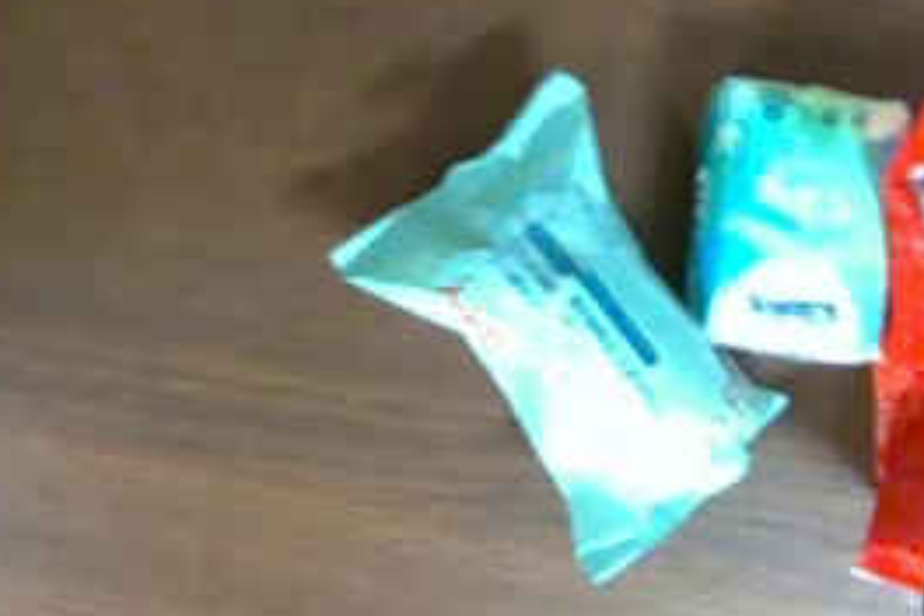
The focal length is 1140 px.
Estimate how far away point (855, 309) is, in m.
0.318
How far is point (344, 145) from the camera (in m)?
0.349
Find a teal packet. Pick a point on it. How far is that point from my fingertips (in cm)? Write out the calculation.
Where the fingertips would meet: at (368, 566), depth ~ 9.5 cm
Teal packet: at (509, 260), depth ~ 30.8 cm
Forward = object depth - fingertip depth = 30.8 - 9.5 = 21.3 cm
Right of the fingertips ~ 3.6 cm
Down from the fingertips ~ -0.8 cm
Distance = sqrt(forward**2 + right**2 + down**2) = sqrt(21.3**2 + 3.6**2 + (-0.8)**2) = 21.6 cm
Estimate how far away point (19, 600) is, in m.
0.360
